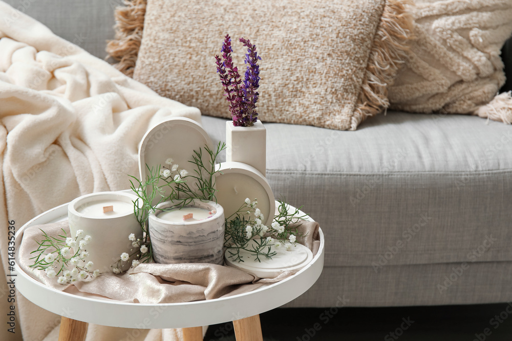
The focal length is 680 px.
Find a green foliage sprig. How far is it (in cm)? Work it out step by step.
Location: (173, 189)
Endpoints: (118, 262), (225, 145)
Size in the image = √((225 − 118)² + (262 − 145)²) = 159 px
Actual size ≈ 21.3 cm
Depth = focal length × actual size ÷ size in the image = 680 × 21.3 ÷ 159 = 91.1 cm
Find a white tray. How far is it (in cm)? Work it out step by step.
Location: (162, 311)
Endpoints: (19, 290), (305, 290)
Size in the image = 305 − 19 = 286 px
Actual size ≈ 34.7 cm
Depth = focal length × actual size ÷ size in the image = 680 × 34.7 ÷ 286 = 82.5 cm
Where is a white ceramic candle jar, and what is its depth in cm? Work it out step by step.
Location: (104, 225)
Endpoints: (100, 192), (111, 271)
Size in the image = √((111 − 100)² + (271 − 192)²) = 80 px
Actual size ≈ 10.3 cm
Depth = focal length × actual size ÷ size in the image = 680 × 10.3 ÷ 80 = 87.6 cm
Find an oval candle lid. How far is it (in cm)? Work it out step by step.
Location: (273, 263)
Endpoints: (226, 264), (312, 257)
Size in the image = √((312 − 226)² + (264 − 257)²) = 86 px
Actual size ≈ 11.4 cm
Depth = focal length × actual size ÷ size in the image = 680 × 11.4 ÷ 86 = 90.1 cm
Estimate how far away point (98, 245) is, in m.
0.869
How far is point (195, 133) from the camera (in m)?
0.911
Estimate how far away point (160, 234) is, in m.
0.862
